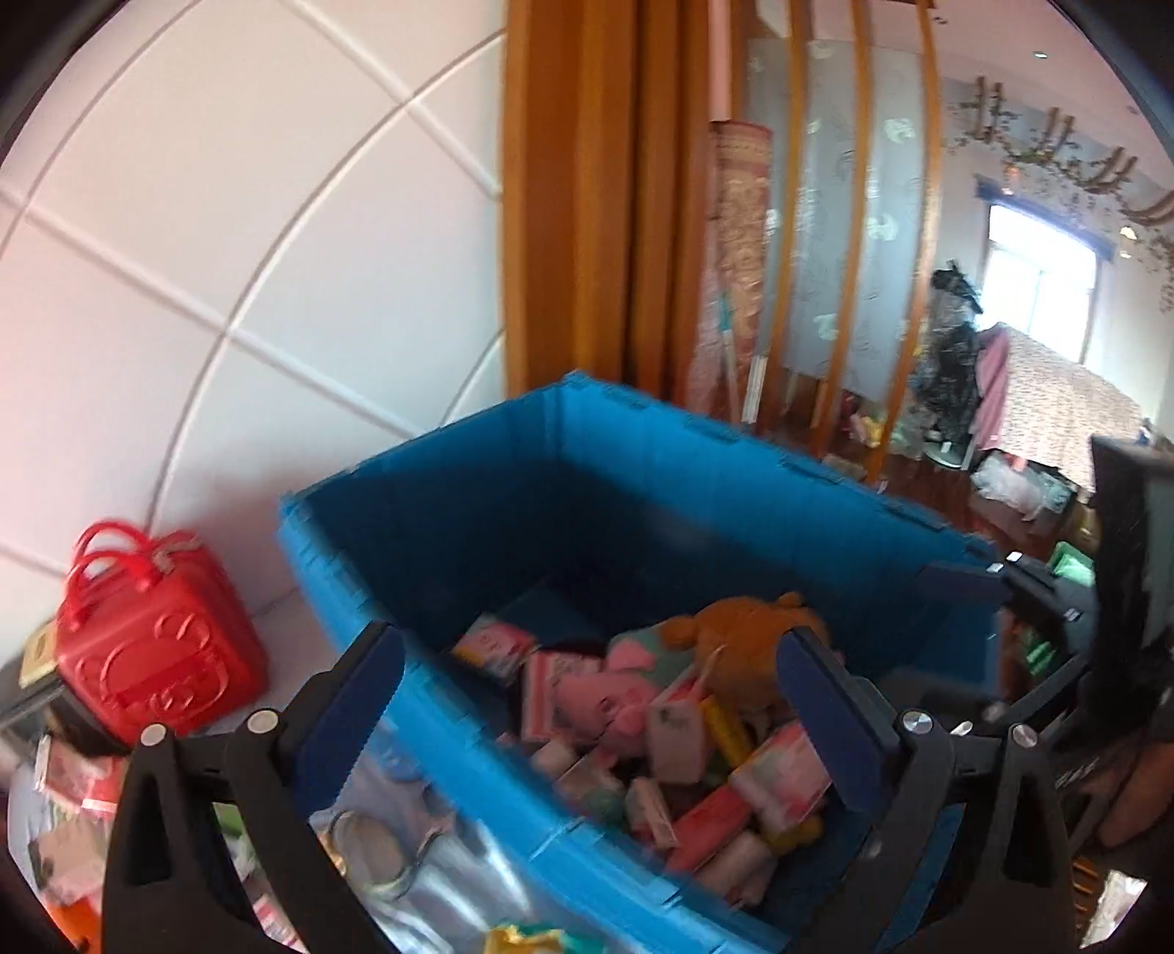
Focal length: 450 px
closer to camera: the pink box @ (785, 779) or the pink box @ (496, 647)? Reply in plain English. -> The pink box @ (785, 779) is closer.
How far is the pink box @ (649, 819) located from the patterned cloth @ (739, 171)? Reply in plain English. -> Around 1.272m.
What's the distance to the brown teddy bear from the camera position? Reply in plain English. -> It's 0.357m away.
